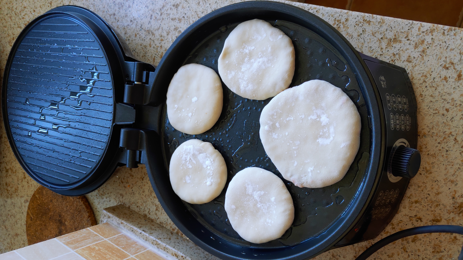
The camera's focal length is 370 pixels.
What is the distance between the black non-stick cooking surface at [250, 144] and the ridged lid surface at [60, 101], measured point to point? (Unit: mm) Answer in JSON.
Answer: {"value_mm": 378}
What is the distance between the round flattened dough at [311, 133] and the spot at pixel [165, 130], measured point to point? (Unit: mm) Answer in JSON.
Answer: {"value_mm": 242}
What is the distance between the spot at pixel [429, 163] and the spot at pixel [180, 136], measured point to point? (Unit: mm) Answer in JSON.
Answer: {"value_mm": 354}
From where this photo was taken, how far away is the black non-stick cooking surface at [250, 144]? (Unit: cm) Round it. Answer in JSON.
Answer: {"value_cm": 50}
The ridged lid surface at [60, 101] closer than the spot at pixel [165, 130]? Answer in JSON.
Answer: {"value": false}
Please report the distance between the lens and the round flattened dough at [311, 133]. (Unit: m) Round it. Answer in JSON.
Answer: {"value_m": 0.44}
